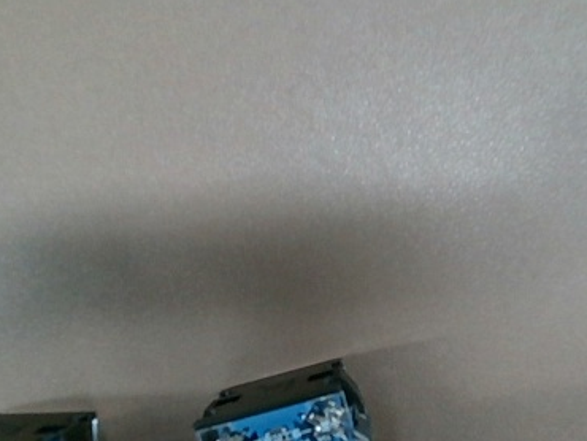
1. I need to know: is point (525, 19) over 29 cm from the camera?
no
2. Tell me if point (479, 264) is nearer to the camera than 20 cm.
yes
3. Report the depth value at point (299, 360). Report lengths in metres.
It's roughly 0.155 m from the lens.
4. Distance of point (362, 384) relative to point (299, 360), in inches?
0.7 in
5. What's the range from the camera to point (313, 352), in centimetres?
Roughly 15.5 cm from the viewpoint.
